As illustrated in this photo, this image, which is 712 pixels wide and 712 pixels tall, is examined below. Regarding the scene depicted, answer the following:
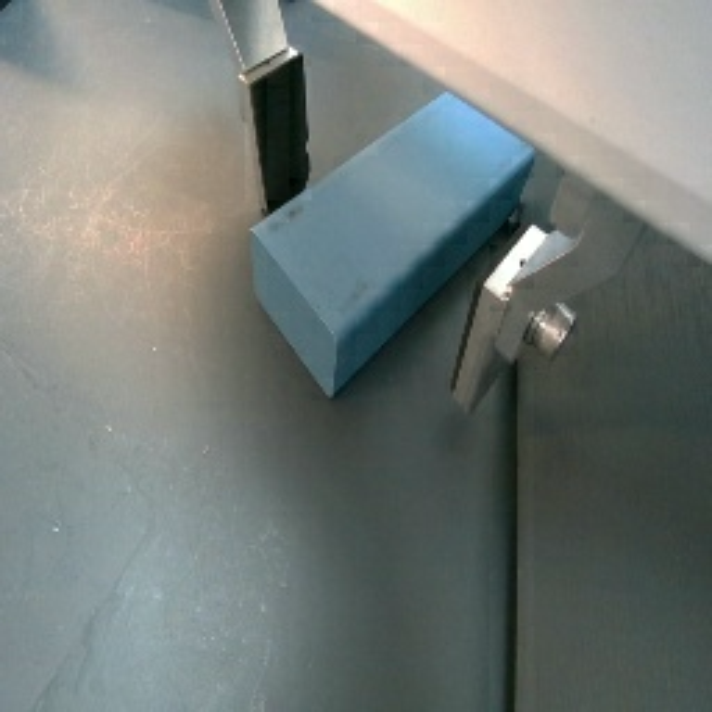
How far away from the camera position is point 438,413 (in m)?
0.138

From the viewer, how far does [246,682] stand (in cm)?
10.3

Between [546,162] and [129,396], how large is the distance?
0.562 feet

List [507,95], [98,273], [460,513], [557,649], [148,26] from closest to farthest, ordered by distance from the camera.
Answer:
[507,95]
[557,649]
[460,513]
[98,273]
[148,26]

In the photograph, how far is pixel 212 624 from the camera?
108 millimetres

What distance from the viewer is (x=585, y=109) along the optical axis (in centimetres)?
6.2

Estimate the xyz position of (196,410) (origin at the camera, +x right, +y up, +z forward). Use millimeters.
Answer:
(-46, -12, 131)

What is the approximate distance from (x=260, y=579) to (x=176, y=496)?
0.097ft

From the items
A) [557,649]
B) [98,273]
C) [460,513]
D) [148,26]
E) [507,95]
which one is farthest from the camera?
[148,26]

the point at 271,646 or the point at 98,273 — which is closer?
the point at 271,646

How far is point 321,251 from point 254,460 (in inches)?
1.96

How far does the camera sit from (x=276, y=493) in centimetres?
12.3

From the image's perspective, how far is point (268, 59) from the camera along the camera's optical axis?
139 mm

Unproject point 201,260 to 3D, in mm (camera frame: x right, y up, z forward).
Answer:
(-52, 26, 155)

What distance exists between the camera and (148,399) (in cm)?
13.1

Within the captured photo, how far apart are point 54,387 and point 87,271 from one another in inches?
1.37

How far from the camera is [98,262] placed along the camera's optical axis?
5.91 inches

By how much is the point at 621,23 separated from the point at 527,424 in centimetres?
8.6

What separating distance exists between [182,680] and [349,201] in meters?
0.108

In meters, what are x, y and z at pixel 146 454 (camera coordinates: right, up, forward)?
(-0.058, -0.021, 0.124)

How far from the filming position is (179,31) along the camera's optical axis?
8.34 inches

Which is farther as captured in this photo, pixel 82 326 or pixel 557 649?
pixel 82 326
